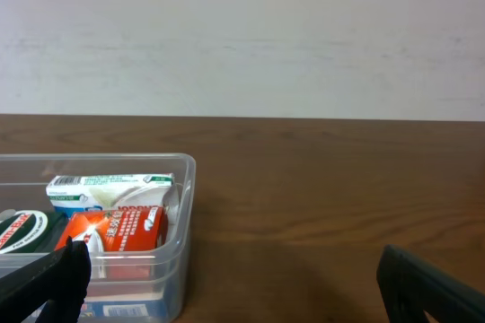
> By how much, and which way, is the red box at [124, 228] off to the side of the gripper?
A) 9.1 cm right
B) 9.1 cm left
B)
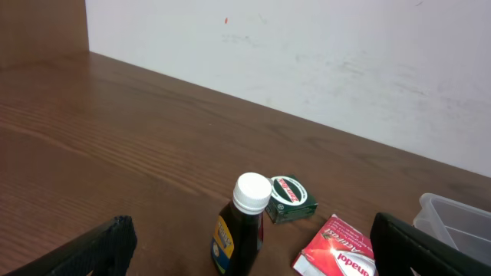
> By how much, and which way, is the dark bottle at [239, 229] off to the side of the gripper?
0.6 cm left
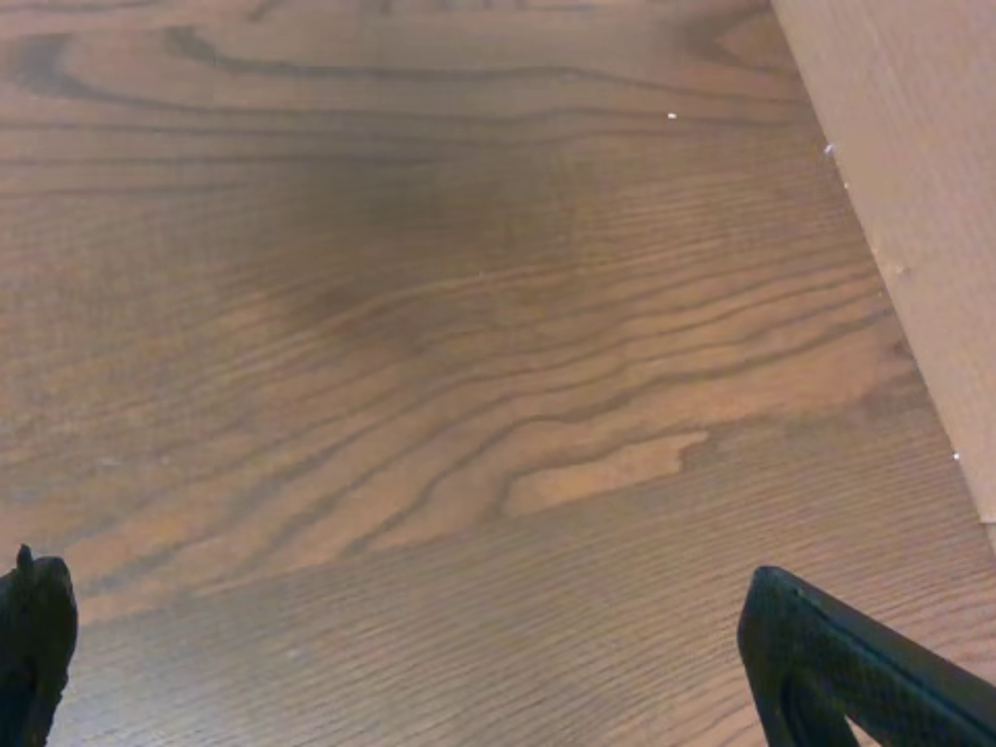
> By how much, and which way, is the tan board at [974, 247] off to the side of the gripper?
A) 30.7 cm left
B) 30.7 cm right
B)
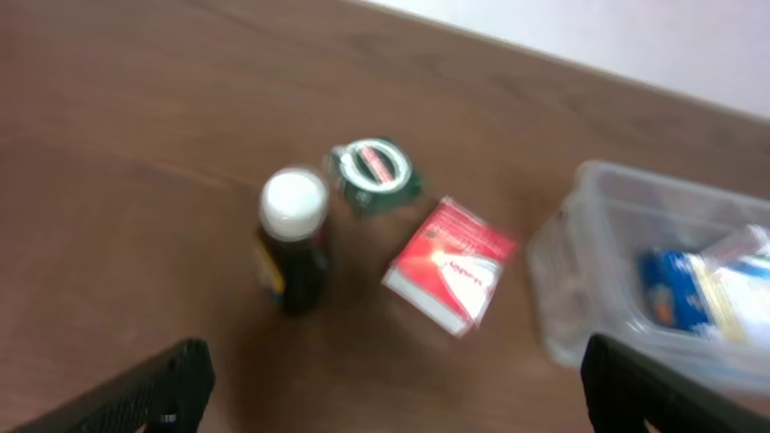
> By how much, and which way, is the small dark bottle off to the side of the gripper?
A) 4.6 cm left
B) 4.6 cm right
A)
